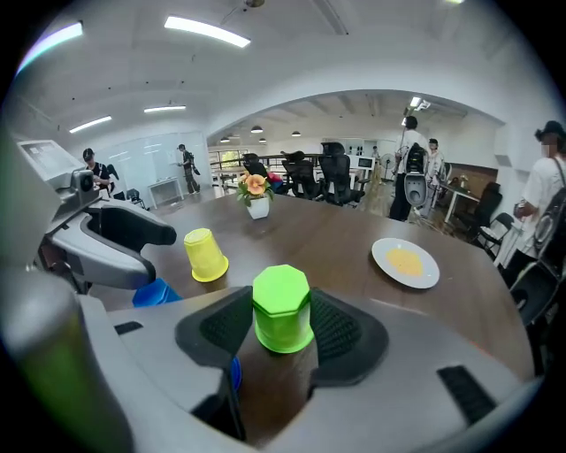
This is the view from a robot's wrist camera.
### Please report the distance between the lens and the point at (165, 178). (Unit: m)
3.410

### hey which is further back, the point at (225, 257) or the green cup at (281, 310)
point at (225, 257)

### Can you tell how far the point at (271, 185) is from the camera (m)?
2.026

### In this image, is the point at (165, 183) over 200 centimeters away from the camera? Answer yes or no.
Yes.

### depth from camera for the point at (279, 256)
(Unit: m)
0.272

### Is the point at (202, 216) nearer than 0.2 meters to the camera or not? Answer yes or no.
No.

